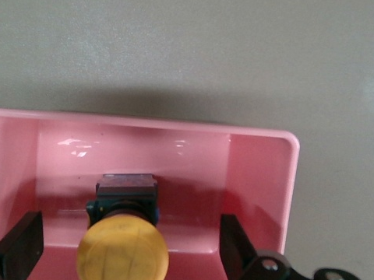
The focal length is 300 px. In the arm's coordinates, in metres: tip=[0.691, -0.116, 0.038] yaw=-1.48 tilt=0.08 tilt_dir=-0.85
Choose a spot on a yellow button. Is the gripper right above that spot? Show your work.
Yellow button: pixel (122, 258)
Spot straight below the gripper: (134, 221)
Gap right in the picture ≈ -0.005 m
Gap up in the picture ≈ 0.001 m
Picture right, in the arm's axes = (cos(yaw), sin(yaw)) = (cos(-1.48), sin(-1.48)) = (0.091, -0.996)
Picture up, in the arm's axes = (-sin(yaw), cos(yaw)) = (0.996, 0.091)
Move = gap right × picture right + gap up × picture up = -0.005 × (0.091, -0.996) + 0.001 × (0.996, 0.091) = (0.001, 0.005) m
New position = tip + move = (0.691, -0.116) + (0.001, 0.005) = (0.692, -0.111) m
Distance to move = √(0.001² + 0.005²) = 0.005 m
Lined up (within 0.02 m)? 0.005 < 0.02, so yes
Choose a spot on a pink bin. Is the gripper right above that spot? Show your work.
Pink bin: pixel (4, 157)
Spot straight below the gripper: (134, 221)
Gap right in the picture ≈ -0.064 m
Gap up in the picture ≈ 0.039 m
Picture right, in the arm's axes = (cos(yaw), sin(yaw)) = (cos(-1.48), sin(-1.48)) = (0.091, -0.996)
Picture up, in the arm's axes = (-sin(yaw), cos(yaw)) = (0.996, 0.091)
Move = gap right × picture right + gap up × picture up = -0.064 × (0.091, -0.996) + 0.039 × (0.996, 0.091) = (0.033, 0.067) m
New position = tip + move = (0.691, -0.116) + (0.033, 0.067) = (0.724, -0.049) m
Distance to move = √(0.033² + 0.067²) = 0.075 m
Lined up (within 0.02 m)? 0.075 ≥ 0.02, so no
